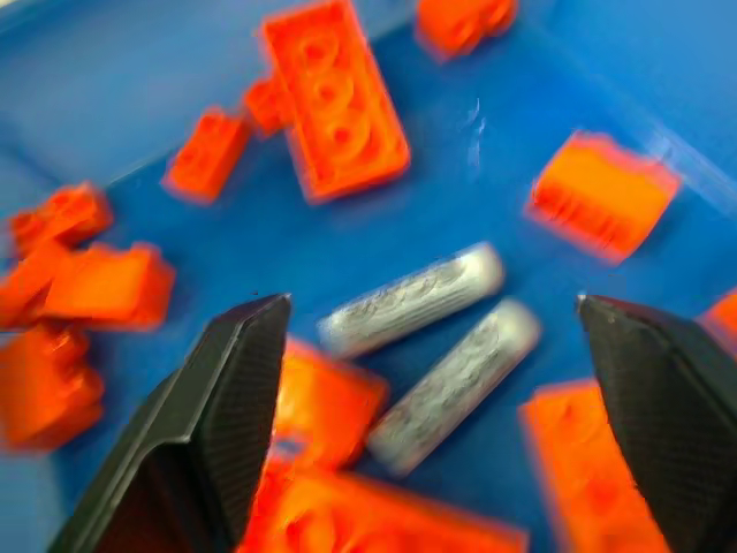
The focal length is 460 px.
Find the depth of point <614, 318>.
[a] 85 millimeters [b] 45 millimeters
[a]
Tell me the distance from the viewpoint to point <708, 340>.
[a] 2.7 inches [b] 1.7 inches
[a]
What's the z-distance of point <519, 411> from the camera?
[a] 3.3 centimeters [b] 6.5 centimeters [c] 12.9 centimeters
[c]
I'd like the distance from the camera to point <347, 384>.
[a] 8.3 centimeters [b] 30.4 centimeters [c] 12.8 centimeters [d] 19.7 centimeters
[c]
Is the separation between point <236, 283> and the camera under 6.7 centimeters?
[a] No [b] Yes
[a]
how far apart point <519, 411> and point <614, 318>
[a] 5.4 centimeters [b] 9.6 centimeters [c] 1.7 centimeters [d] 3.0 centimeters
[a]
